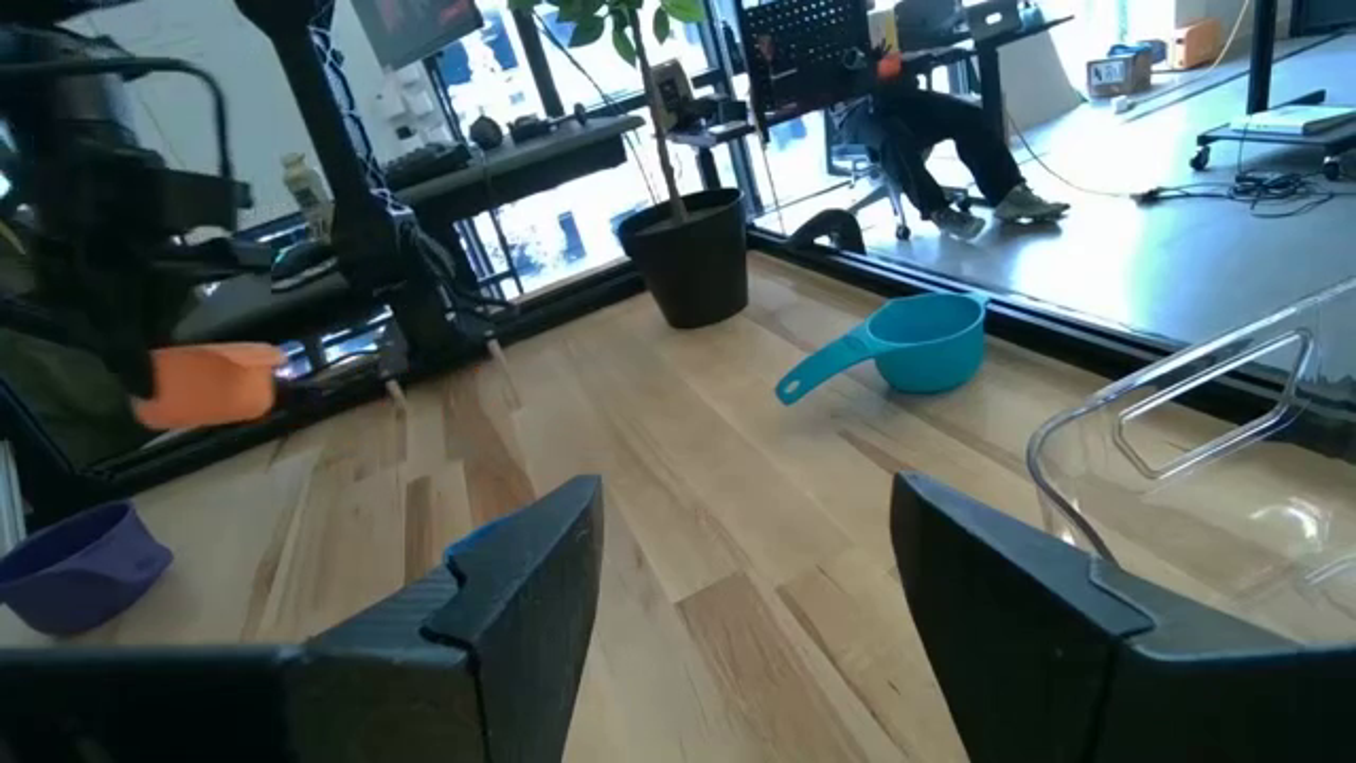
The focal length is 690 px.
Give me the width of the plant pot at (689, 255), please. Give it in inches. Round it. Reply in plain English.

Width-wise, the plant pot at (689, 255) comes in at 4in.

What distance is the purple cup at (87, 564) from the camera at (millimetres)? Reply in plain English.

The depth of the purple cup at (87, 564) is 443mm.

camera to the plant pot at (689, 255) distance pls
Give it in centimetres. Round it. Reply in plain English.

Looking through the camera, the plant pot at (689, 255) is about 59cm away.

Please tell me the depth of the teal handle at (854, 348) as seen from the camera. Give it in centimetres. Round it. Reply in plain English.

Measured from the camera, the teal handle at (854, 348) is 42cm away.

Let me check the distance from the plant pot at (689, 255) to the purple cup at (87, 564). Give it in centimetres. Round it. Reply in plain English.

A straight line from the plant pot at (689, 255) to the purple cup at (87, 564) would be 48cm long.

